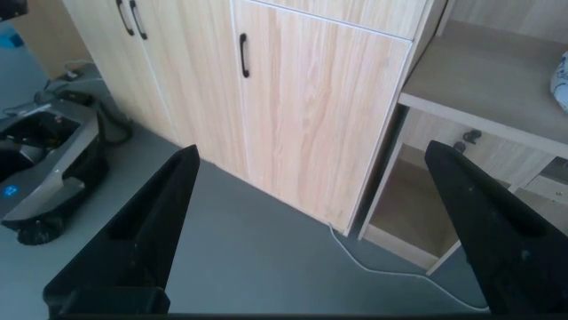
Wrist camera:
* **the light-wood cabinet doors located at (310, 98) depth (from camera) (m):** 0.759
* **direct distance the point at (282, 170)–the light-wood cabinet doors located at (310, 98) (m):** 0.337
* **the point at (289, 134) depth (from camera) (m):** 0.888
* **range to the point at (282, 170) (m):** 1.029
